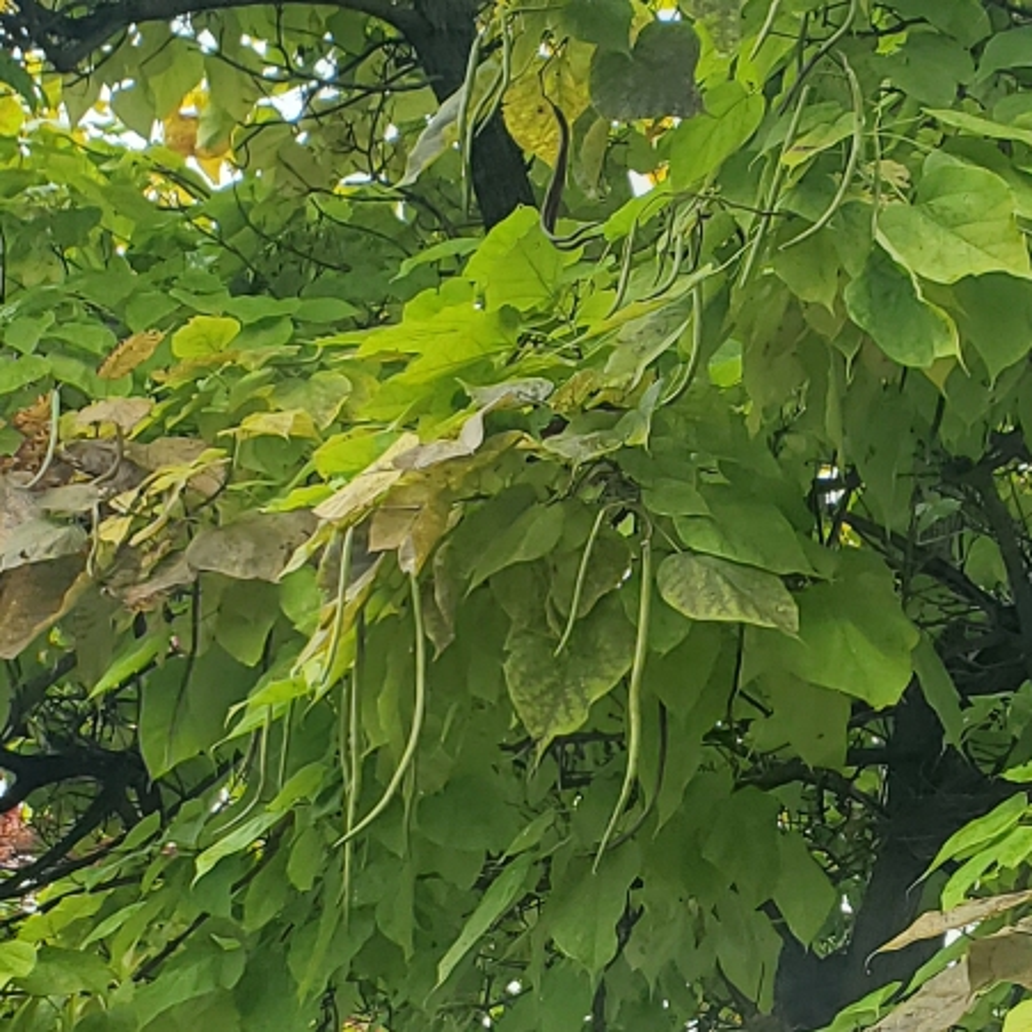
(1) What's the distance to the long slender seed pod at column 634, row 696 from the camera position? Answer in feet. Leave out the unit.
Solution: 7.5
(2) Give me the range from the camera to the dead leaf at column 250, row 545. Answer in feet. Leave out the unit.
Solution: 9.0
(3) depth check: the shaded leaf at column 726, row 591 vs the yellowing leaf at column 538, row 106, which is farther
Solution: yellowing leaf
(4) How much is the distance from the yellowing leaf at column 538, row 106 to the green leaf at column 847, row 634? Answer in feet. Leave out the unit.
Solution: 2.4
(5) In this image, is the green leaf at column 847, row 634 over 6.1 feet away from the camera? Write 1 for yes and 0 for no.
Solution: 1
(6) How far is the dead leaf at column 250, row 545 located from the shaded leaf at column 726, row 591? Answer in feet. Leave out the unit.
Solution: 2.0
(7) If you stretched a string from the drooping leaf at column 568, row 671 straight to the long slender seed pod at column 634, row 696, how long would it be? Answer in feet. Leave out the unit.
Solution: 0.5
(8) The spot at column 669, row 49 and the spot at column 703, row 323: distance? Answer in feet. Leave out the unit.
Solution: 1.0
